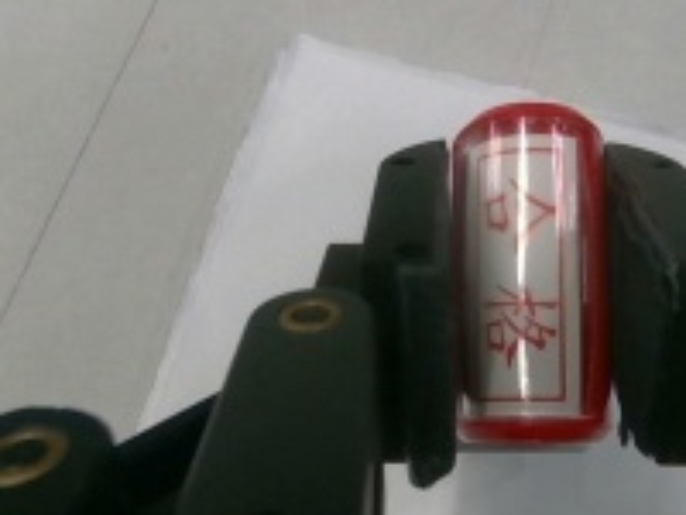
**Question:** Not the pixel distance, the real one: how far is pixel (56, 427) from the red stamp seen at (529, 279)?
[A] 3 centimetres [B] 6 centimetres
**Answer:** B

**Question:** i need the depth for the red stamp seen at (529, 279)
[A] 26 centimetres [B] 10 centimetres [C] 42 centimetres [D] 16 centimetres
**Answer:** B

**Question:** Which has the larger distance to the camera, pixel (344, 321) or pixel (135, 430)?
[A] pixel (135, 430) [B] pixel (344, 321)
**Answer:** A

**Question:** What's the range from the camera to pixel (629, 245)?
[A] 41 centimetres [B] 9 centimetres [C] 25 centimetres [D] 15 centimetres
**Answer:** B

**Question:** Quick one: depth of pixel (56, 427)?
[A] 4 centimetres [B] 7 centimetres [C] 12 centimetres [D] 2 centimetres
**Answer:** B

